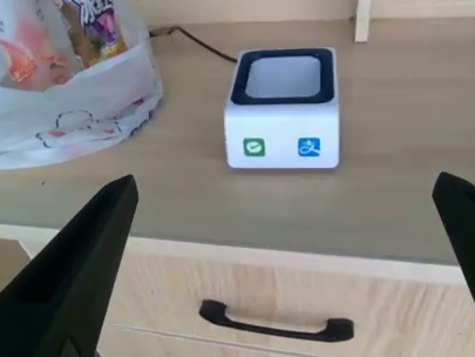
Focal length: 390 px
Question: What distance is the scanner from the camera at (cm)?
Answer: 32.9 cm

Question: Looking at the scanner, how wide is it (cm)?
Answer: 9.6 cm

